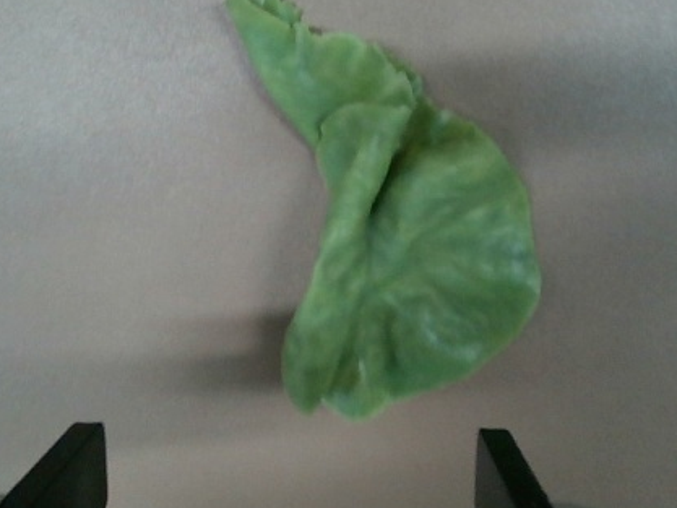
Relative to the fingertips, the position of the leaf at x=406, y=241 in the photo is higher.
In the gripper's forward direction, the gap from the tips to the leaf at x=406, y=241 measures 4.9 centimetres.
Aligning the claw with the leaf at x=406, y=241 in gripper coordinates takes 3.5 centimetres right and 5.2 centimetres up.
